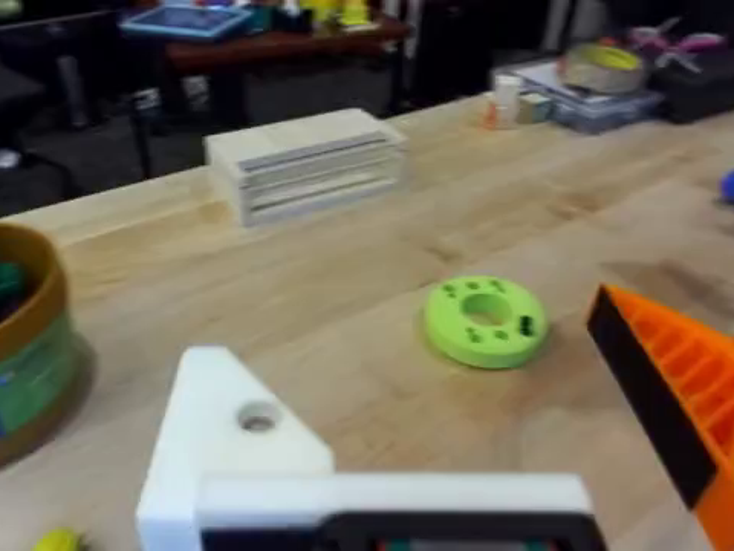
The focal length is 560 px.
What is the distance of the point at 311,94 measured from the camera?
327.9cm

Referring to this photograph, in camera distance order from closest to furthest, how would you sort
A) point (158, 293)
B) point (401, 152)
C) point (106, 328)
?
point (106, 328)
point (158, 293)
point (401, 152)

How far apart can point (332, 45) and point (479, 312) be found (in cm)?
125.1

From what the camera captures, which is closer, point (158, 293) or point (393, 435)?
point (393, 435)

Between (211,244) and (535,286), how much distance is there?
0.291 m

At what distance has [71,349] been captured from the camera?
0.338 metres

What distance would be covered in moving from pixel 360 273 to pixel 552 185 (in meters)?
0.264

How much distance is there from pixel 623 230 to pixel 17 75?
241.5cm

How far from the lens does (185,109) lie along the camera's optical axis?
2898 mm

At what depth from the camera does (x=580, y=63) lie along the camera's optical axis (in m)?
0.747

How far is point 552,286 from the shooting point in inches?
18.72

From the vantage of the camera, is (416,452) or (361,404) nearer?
(416,452)

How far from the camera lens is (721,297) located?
0.472m

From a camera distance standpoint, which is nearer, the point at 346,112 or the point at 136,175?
the point at 346,112

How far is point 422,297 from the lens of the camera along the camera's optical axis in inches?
18.08

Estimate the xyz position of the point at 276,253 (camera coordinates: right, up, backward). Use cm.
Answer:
(-8.3, 2.0, -50.4)

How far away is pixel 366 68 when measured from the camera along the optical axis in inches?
145.18

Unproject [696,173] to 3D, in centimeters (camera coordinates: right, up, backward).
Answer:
(36.8, 11.4, -64.9)

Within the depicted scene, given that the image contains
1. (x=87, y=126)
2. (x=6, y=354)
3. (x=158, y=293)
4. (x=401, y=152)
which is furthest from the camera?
(x=87, y=126)

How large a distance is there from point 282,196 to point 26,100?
1.963m

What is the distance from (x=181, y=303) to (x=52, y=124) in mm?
3097

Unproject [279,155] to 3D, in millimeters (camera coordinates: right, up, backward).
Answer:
(-88, 119, -549)

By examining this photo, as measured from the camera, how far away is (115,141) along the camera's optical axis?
2.828 meters
